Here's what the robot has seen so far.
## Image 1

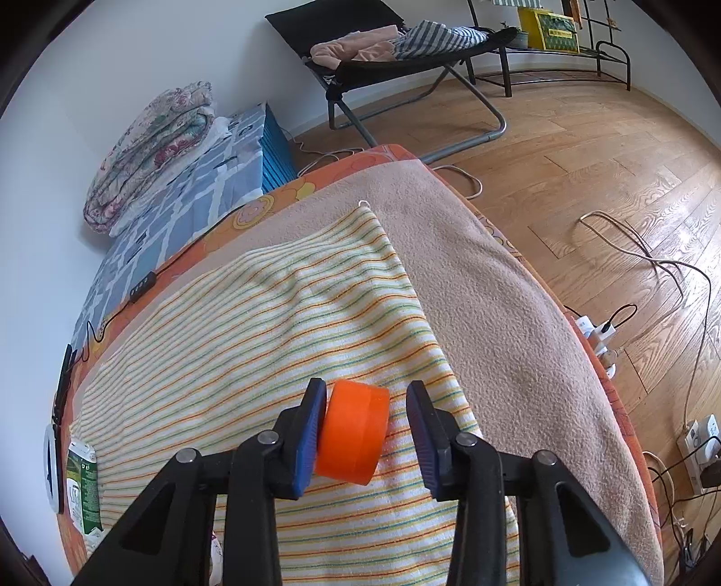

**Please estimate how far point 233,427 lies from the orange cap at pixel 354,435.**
Estimated: 10.1 cm.

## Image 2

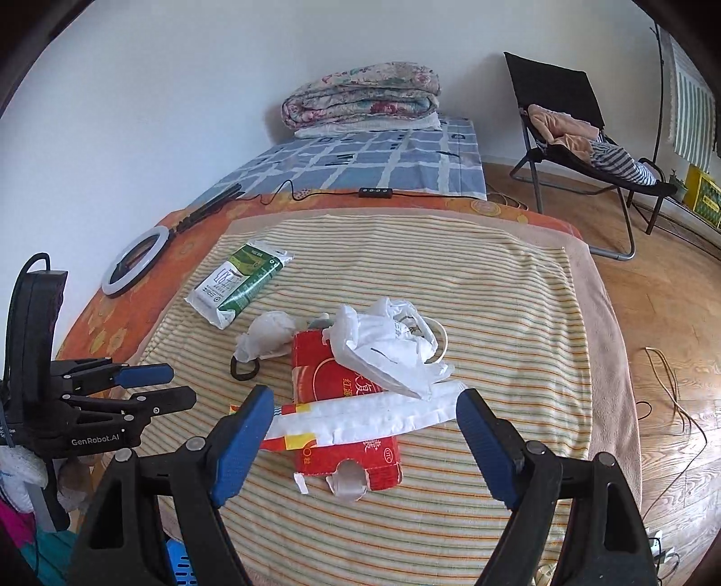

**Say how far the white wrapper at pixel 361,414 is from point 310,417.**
Straight line: 3.8 cm.

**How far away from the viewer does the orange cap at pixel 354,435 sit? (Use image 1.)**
Looks like 9.9 cm.

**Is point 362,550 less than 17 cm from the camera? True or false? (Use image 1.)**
true

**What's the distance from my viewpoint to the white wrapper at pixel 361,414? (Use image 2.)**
I'd estimate 20.2 cm.

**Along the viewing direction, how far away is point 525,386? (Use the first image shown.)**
I'd say 12.3 cm.

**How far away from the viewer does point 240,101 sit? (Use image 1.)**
Its depth is about 103.6 cm.

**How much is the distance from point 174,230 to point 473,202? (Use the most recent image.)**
Approximately 73.0 cm.

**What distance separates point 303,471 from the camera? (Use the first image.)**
Roughly 7.1 cm from the viewpoint.

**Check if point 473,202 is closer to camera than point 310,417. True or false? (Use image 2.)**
false

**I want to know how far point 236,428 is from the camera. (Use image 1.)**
Close to 15.3 cm.

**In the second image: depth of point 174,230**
I'd say 59.2 cm.

